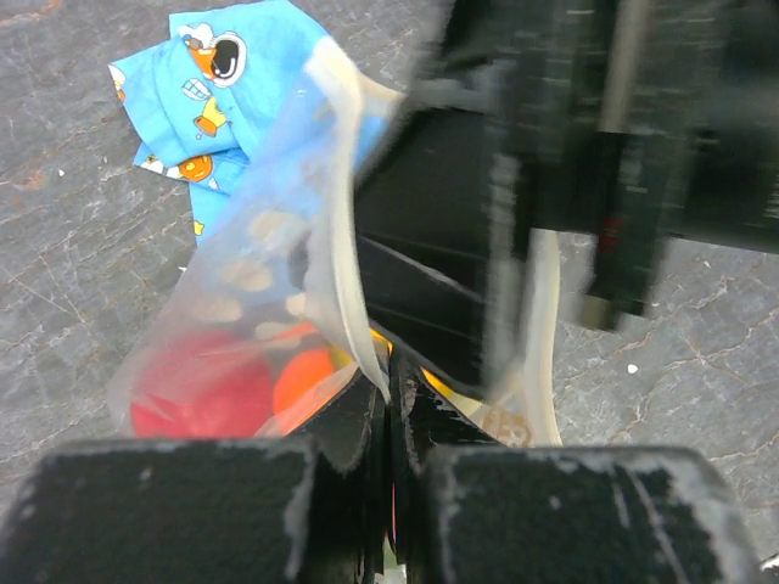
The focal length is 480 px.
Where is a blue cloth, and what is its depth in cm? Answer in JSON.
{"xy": [203, 96], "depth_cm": 35.2}
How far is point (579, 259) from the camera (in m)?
0.370
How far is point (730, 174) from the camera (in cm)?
9.2
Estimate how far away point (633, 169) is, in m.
0.086
